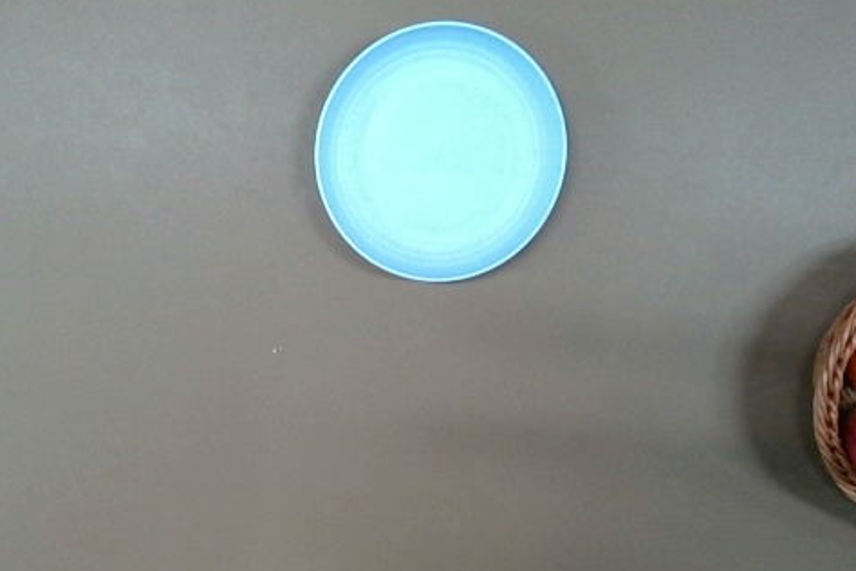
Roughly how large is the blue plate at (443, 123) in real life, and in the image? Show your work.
Actual span ≈ 19.9 cm
Edges: (440, 22), (440, 280)
Span in pixels = 280 - 22 = 258 px
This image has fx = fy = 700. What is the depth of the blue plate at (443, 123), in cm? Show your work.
Depth = focal length * actual span / span in pixels = 700 * 19.9 / 258 = 54.0 cm
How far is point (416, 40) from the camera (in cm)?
54.3
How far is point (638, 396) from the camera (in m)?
0.618
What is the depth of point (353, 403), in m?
0.632
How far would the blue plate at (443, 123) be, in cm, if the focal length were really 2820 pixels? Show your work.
Depth = focal length * actual span / span in pixels = 2820 * 19.9 / 258 = 217.5 cm
